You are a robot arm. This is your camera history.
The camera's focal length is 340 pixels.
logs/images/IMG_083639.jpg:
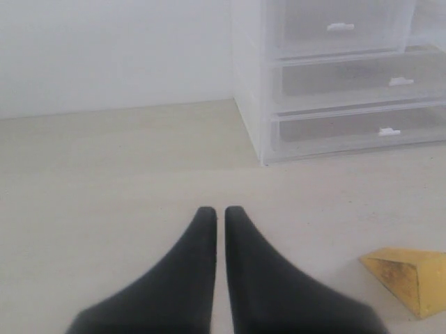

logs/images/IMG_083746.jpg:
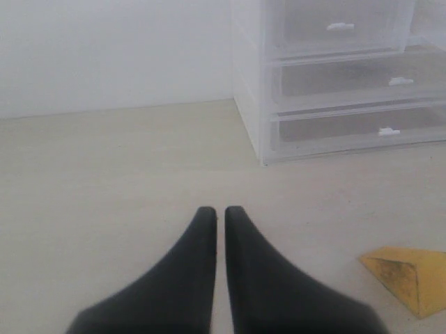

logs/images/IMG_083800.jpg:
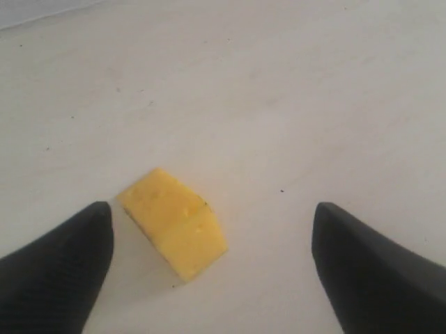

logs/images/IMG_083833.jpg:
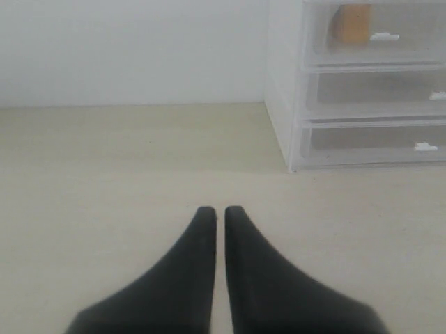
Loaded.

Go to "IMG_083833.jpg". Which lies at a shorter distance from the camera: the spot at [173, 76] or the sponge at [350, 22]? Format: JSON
{"estimate": "sponge at [350, 22]"}
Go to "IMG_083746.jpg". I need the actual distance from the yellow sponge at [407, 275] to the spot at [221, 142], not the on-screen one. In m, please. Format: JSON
{"estimate_m": 0.325}
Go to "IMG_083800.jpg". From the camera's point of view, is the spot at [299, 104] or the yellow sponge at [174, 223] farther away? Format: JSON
{"estimate": "spot at [299, 104]"}
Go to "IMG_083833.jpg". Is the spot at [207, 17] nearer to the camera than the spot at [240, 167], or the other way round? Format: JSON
{"estimate": "spot at [240, 167]"}
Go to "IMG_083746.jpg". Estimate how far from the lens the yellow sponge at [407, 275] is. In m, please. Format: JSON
{"estimate_m": 0.289}
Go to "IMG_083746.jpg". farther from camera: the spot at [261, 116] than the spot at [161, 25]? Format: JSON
{"estimate": false}
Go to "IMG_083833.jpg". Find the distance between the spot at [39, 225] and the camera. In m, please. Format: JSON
{"estimate_m": 0.400}
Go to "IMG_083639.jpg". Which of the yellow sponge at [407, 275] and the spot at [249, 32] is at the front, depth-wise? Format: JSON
{"estimate": "yellow sponge at [407, 275]"}
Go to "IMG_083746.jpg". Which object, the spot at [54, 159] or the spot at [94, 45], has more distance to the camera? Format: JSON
{"estimate": "spot at [94, 45]"}
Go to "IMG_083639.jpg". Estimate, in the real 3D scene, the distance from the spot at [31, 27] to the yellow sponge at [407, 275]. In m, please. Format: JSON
{"estimate_m": 0.638}
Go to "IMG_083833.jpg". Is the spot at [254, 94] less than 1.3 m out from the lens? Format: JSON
{"estimate": true}
